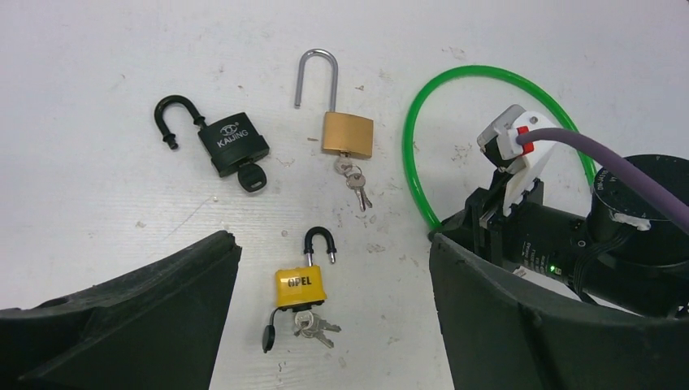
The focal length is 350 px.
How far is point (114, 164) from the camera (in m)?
0.339
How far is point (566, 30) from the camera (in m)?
0.547
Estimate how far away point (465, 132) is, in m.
0.456
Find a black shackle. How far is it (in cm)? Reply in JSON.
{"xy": [319, 231], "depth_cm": 37.2}
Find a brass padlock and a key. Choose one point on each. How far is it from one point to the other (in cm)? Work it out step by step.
Brass padlock: at (348, 129), depth ≈ 39.6 cm
Key: at (355, 179), depth ≈ 40.0 cm
Gap across the image ≈ 5.6 cm
Depth gap = 40.0 − 39.6 = 0.4 cm
Total distance = √(gap across the image² + depth gap²) = √(5.6² + 0.4²) = 5.6 cm
